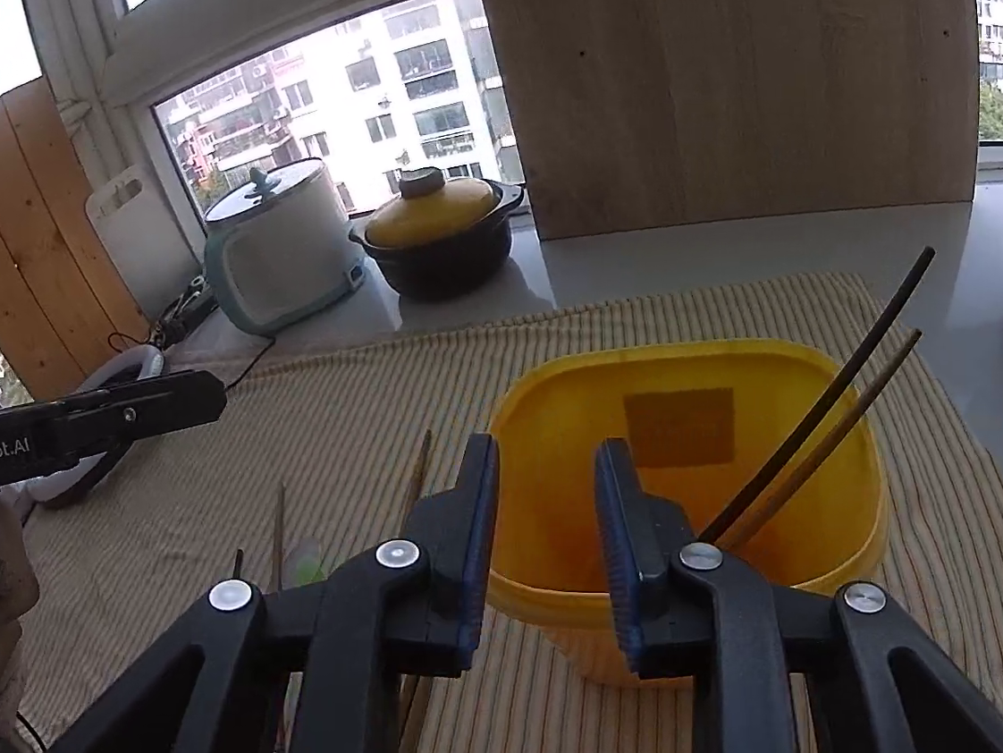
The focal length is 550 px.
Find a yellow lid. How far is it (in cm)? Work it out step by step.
Pixel: (432, 206)
Edges: (370, 218), (493, 189)
Span in the image = √((493 - 370)² + (218 - 189)²) = 126 px
Physical span ≈ 13.7 cm
Depth = focal length × physical span / span in the image = 550 × 13.7 / 126 = 59.8 cm
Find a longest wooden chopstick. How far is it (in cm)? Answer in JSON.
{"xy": [834, 392], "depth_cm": 17.7}
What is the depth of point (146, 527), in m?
0.368
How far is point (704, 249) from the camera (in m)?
0.548
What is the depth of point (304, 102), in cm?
68.6
